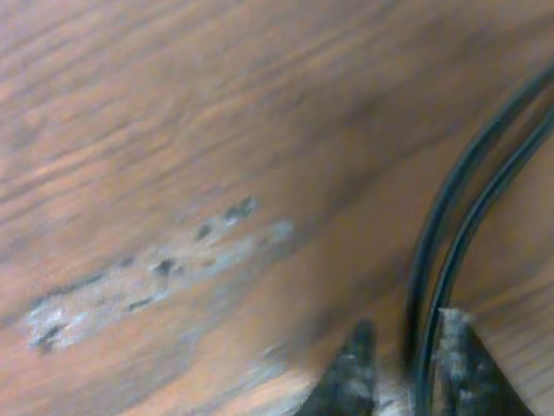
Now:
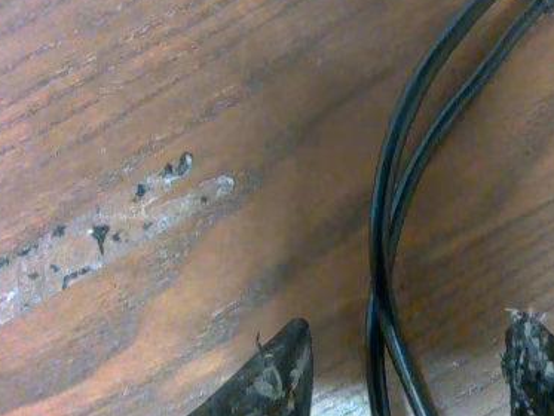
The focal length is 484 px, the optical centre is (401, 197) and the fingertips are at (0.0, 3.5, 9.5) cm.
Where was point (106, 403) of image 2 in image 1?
out of view
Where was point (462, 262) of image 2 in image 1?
[502, 318]
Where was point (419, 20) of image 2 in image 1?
[474, 88]
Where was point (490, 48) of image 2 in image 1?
[541, 121]
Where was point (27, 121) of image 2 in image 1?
[107, 158]
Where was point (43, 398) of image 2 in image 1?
out of view
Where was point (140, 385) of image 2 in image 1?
[190, 414]
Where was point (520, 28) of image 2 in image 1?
out of view
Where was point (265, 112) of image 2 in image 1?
[325, 165]
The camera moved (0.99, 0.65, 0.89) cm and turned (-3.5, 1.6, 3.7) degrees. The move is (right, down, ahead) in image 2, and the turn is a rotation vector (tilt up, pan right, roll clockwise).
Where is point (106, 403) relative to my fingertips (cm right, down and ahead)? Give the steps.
Match in image 1: out of view, so can't triangulate
Depth by eye ≈ 12.4 cm
Right of the camera ≈ -7.7 cm
Down from the camera ≈ 5.4 cm
Offset = (right, down, depth) - fingertips = (-7.7, 5.4, 12.4) - (0.0, 3.5, 9.5) = (-7.7, 1.9, 2.9) cm
Is that point where the fingertips would close? no
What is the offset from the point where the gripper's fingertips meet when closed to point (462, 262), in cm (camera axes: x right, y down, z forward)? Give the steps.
Match in image 1: (502, 318)
Lens distortion: small
With the camera's turn undone = (502, 318) rotated by (3.5, -1.6, -3.7) degrees = (493, 280)
Disparity in x = 493 - 462 = 31 px
Pixels from centre = 493 - 401 = 92 px
Depth = (focal length * move right - pixels from centre * move ahead) / disparity = (484 * 0.99 - 92 * 0.89) / 31 = (479.16 - 81.88) / 31 = 397.28 / 31 = 12.8 cm
Right of the camera = (x - centre x) * depth / focal length = (462 - 401) * 12.8 / 484 = 1.6 cm
Down from the camera = (y - centre y) * depth / focal length = (262 - 197) * 12.8 / 484 = 1.7 cm
Offset = (right, down, depth) - fingertips = (1.6, 1.7, 12.8) - (0.0, 3.5, 9.5) = (1.6, -1.8, 3.3) cm
Is that point where the fingertips would close? no
